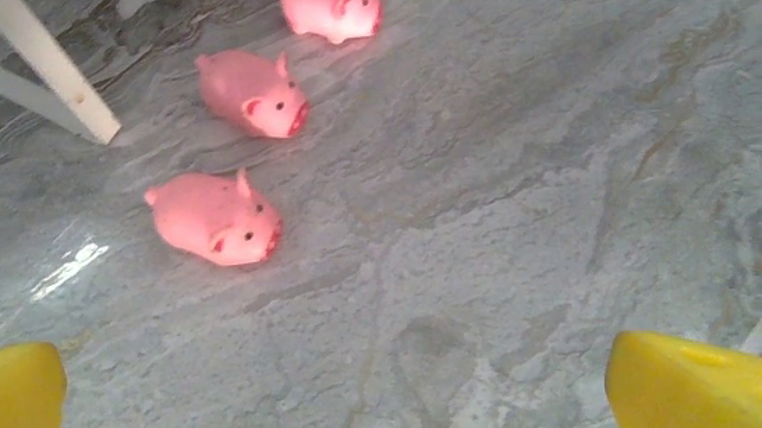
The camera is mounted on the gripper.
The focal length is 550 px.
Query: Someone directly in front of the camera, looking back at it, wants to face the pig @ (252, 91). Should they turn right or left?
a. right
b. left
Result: a
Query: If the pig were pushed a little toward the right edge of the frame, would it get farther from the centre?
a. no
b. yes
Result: a
